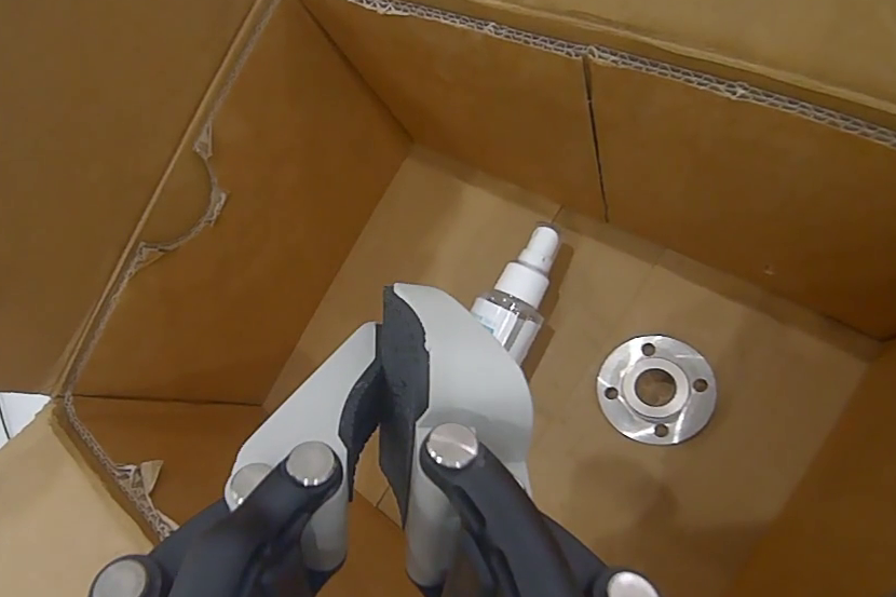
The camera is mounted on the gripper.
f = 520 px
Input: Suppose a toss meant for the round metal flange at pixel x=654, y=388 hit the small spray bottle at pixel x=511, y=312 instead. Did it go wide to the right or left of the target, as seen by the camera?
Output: left
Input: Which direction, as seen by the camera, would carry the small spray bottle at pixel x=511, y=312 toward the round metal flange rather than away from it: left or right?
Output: right
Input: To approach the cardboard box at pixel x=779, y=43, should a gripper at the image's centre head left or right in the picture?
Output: right
